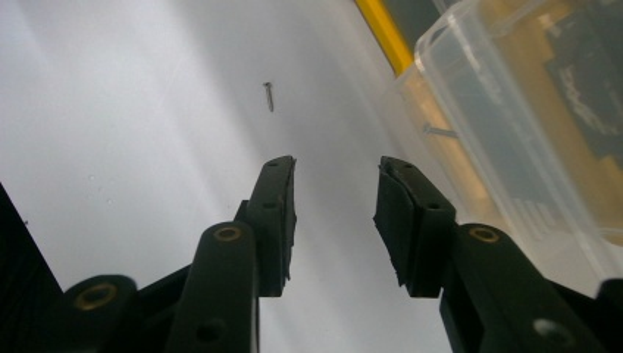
Depth-wise, which is further back, the point at [609, 178] or the point at [232, 31]? Tell me briefly. My answer is the point at [232, 31].
If I drew a straight line from the point at [168, 118] to the point at [334, 62], how long would it be? Tell me briefly. The distance is about 14.8 cm.
If I'm looking through this camera, how far away is the point at [334, 62]? Tell me briefly. The point at [334, 62] sits about 28.2 cm away.
distance from camera to the point at [169, 206]? Tell me briefly. Around 25.1 cm.
what is distance between the point at [232, 31] and the point at [609, 178]
Tell me briefly. They're about 27.8 cm apart.
